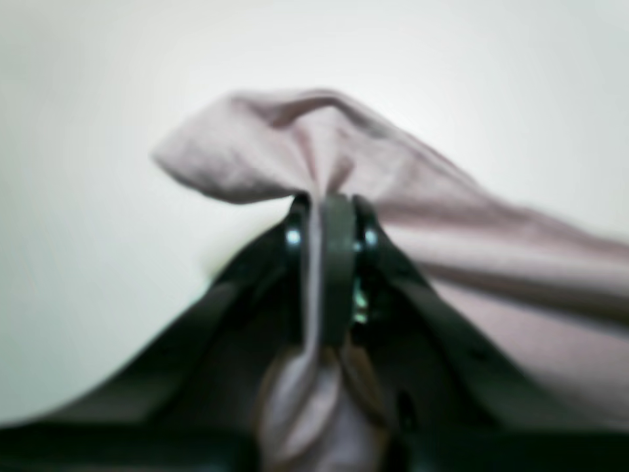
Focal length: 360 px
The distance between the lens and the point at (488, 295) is 0.15 m.
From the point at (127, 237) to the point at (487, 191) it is 0.18 m.
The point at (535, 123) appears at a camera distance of 0.17 m.
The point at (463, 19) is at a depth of 0.19 m.
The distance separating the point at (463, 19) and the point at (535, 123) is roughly 0.07 m.
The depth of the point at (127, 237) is 0.18 m.
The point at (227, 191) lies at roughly 0.17 m from the camera.
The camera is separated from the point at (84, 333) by 0.17 m.
